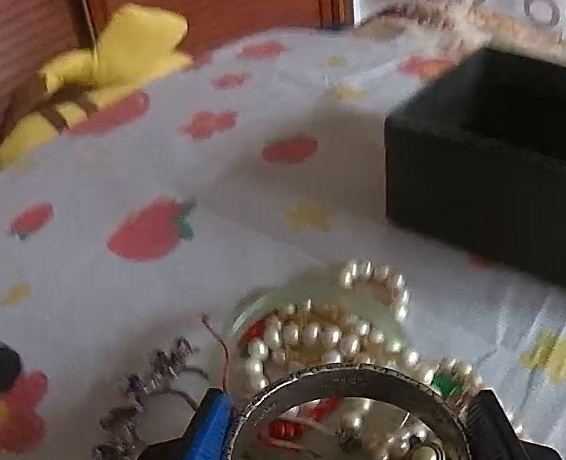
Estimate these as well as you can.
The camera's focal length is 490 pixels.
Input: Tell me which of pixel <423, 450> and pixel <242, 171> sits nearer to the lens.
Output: pixel <423, 450>
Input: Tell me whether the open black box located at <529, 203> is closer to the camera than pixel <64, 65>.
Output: yes
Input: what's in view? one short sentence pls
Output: A pile of pearl-like beads and other jewellery, a metal bangle, a black box, a strawberry-print cloth and a yellow soft-looking item.
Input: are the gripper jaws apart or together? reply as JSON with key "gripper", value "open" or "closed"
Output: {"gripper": "open"}
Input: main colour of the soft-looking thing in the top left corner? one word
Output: yellow
